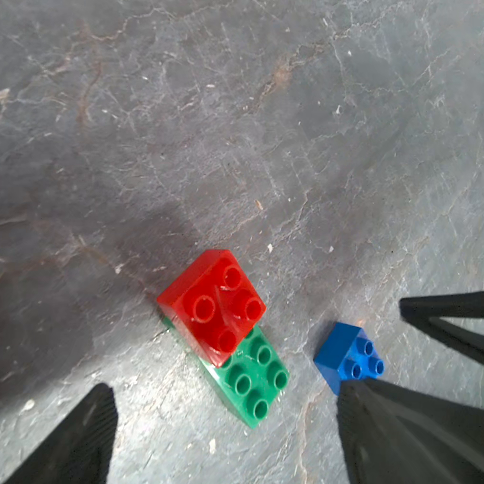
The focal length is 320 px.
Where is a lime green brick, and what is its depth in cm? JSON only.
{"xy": [251, 376], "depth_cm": 15.3}
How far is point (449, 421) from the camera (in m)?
0.120
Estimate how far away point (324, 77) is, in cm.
22.6
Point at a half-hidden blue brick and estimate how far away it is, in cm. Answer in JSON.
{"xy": [346, 358], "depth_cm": 19.1}
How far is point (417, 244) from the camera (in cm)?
27.4
